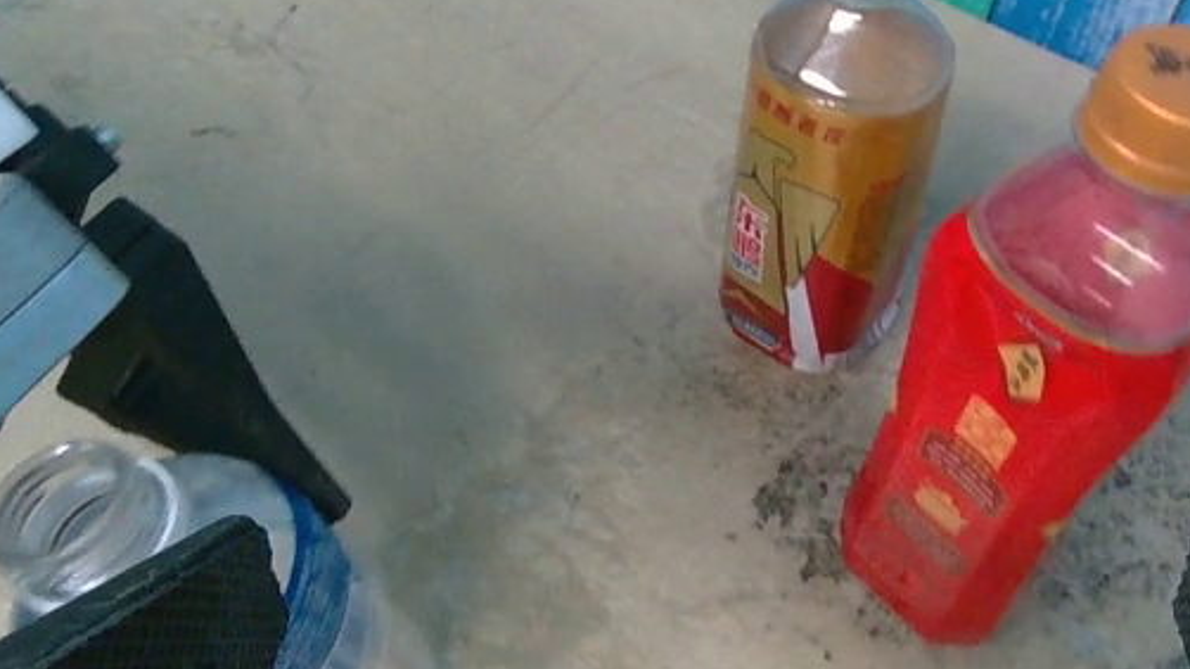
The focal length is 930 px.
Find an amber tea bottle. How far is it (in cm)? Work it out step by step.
Pixel: (828, 193)
Edges: (745, 110), (935, 151)
Apparent size = sqrt((935 - 745)**2 + (151 - 110)**2) = 194 px
True size ~ 6.3 cm
Distance from the camera = focal length * true size / apparent size = 930 * 6.3 / 194 = 30.2 cm
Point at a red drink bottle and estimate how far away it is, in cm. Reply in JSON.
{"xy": [1022, 418], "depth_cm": 21.7}
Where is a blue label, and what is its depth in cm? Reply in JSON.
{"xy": [311, 655], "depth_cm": 20.7}
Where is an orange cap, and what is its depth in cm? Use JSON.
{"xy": [1176, 105], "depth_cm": 16.1}
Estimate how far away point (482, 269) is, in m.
0.408
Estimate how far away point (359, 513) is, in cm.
33.4
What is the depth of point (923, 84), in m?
0.283
